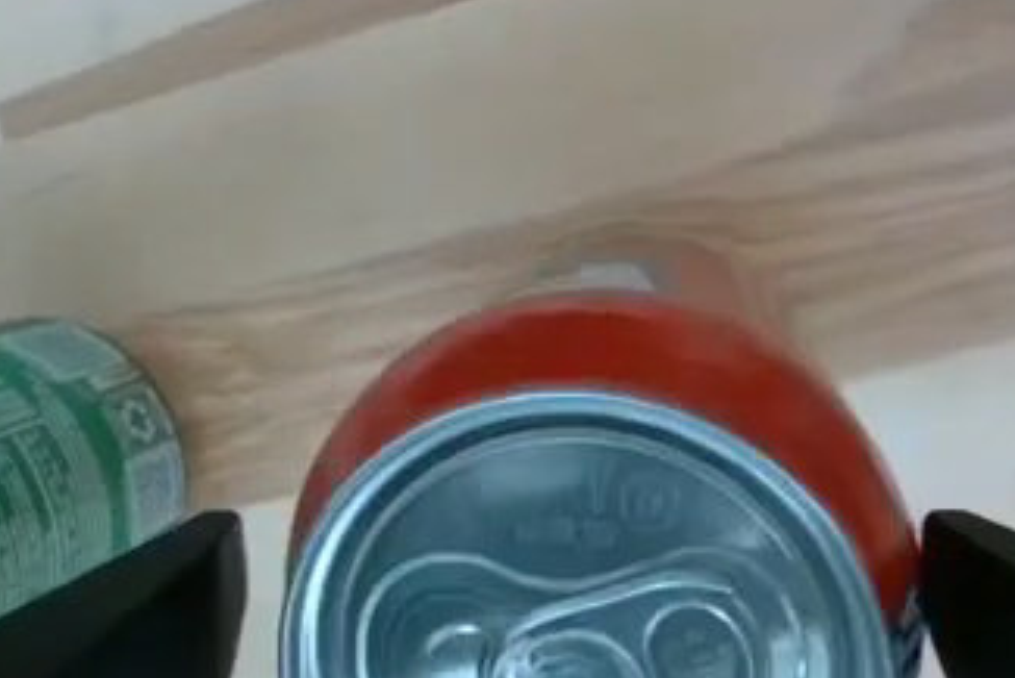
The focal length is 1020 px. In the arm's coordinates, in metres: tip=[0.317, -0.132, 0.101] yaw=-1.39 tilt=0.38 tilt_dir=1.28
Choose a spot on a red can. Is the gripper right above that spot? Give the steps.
Red can: at (598, 629)
Spot straight below the gripper: (584, 559)
Error right in the image ≈ 0.006 m
Error up in the image ≈ 0.002 m
Image right, in the arm's axes = (cos(yaw), sin(yaw)) = (cos(-1.39), sin(-1.39)) = (0.180, -0.984)
Image up, in the arm's axes = (-sin(yaw), cos(yaw)) = (0.984, 0.180)
Move = error right × image right + error up × image up = 0.006 × (0.180, -0.984) + 0.002 × (0.984, 0.180) = (0.003, -0.006) m
Goal = tip + move = (0.317, -0.132) + (0.003, -0.006) = (0.320, -0.138) m
Distance to move = √(0.003² + (-0.006)²) = 0.007 m
Lined up (within 0.02 m)? 0.007 < 0.02, so yes
